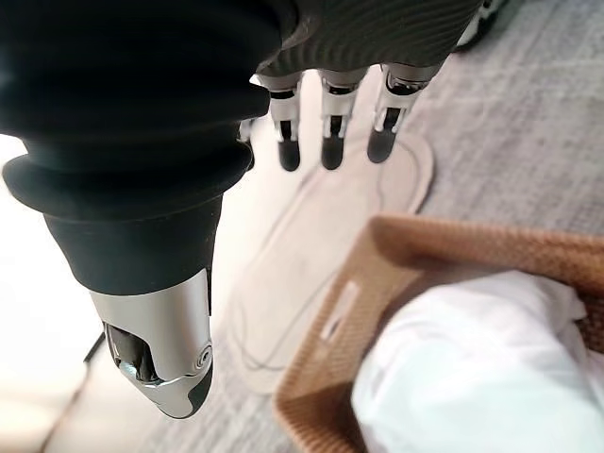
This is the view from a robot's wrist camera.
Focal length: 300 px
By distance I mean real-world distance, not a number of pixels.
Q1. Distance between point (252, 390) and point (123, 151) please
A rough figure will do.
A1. 76 cm

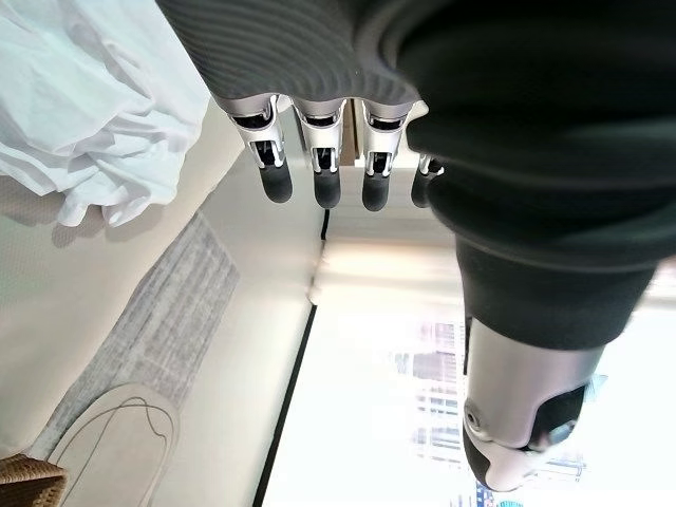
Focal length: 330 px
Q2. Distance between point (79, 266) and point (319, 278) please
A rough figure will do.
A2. 213 cm

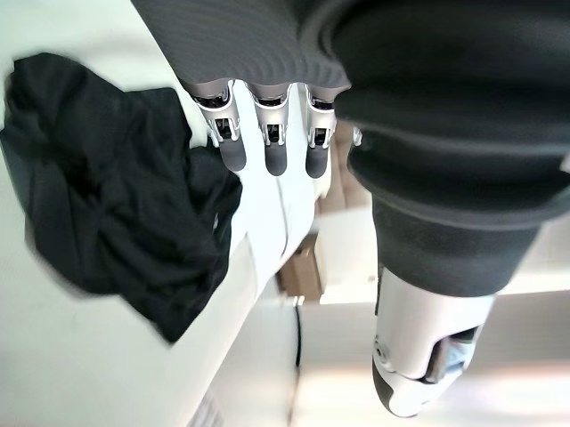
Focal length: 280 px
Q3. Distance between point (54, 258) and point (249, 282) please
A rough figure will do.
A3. 45 cm

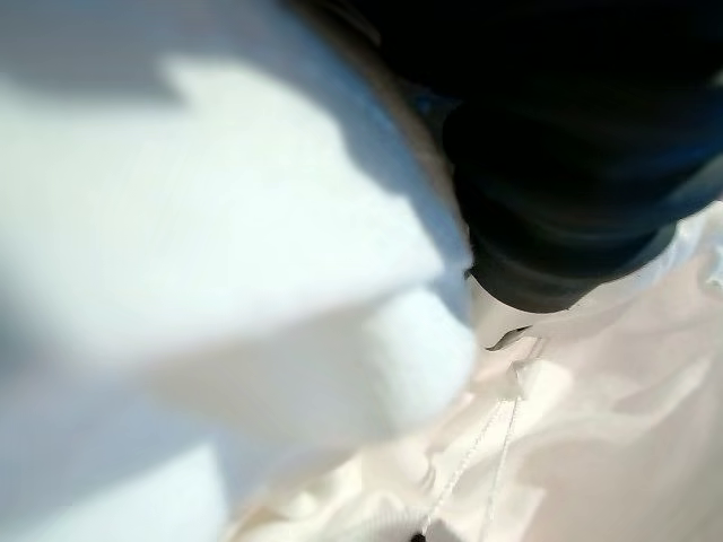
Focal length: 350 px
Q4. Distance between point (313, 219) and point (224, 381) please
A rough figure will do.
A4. 3 cm

